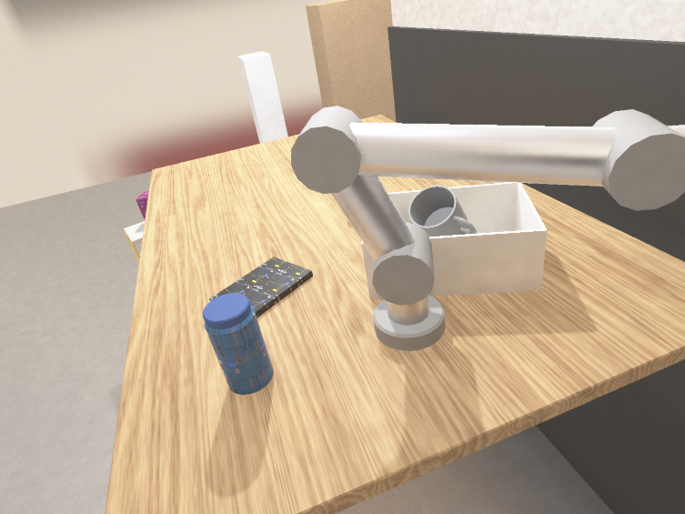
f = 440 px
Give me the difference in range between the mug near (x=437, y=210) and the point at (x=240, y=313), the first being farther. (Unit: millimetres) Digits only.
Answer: 251
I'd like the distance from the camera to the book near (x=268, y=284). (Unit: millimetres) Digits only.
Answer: 890
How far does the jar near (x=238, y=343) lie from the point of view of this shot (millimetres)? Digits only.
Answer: 612
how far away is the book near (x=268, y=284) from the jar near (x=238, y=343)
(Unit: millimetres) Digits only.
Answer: 285
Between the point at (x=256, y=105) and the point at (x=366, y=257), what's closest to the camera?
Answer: point at (x=366, y=257)
